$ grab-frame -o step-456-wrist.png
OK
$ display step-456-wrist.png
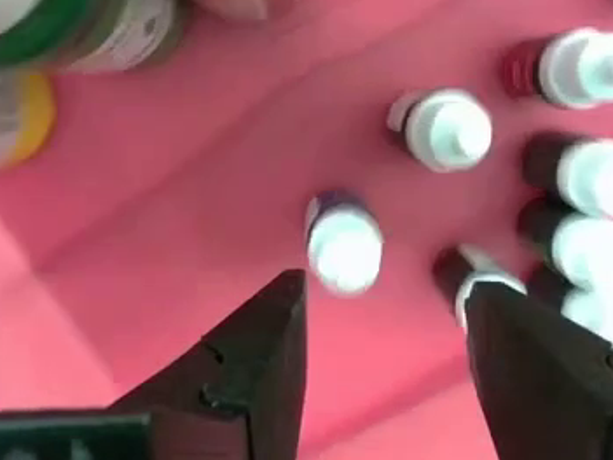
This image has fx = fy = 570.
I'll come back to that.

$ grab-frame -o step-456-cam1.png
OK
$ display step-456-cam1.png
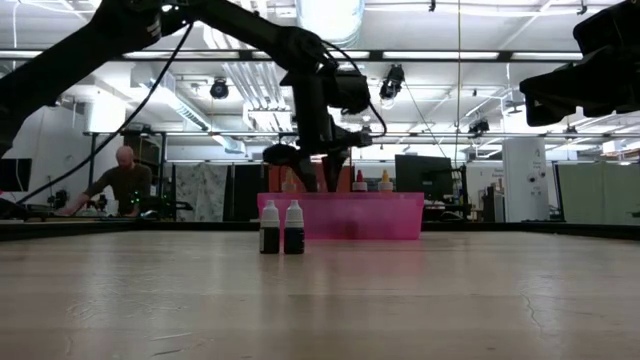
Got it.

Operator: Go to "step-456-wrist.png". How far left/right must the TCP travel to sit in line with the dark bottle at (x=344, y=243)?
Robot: 10 mm to the left
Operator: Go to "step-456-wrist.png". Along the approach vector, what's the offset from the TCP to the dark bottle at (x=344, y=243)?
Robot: 20 mm
